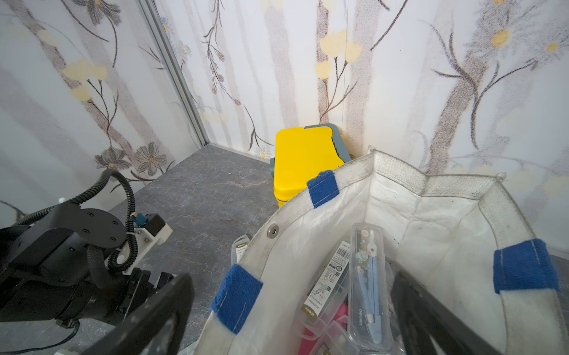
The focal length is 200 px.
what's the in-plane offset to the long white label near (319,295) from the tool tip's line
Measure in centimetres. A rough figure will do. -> 4 cm right and 17 cm down, then it's aligned.
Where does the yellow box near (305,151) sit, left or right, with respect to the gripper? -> That's right.
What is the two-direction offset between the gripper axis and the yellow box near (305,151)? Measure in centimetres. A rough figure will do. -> In gripper coordinates, pointing the fingers straight at the yellow box near (305,151) calls for a shift of 3 cm right and 7 cm down.
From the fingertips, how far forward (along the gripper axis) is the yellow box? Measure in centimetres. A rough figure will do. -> About 36 cm along the axis.
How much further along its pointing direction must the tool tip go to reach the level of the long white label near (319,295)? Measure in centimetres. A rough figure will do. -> Approximately 11 cm.
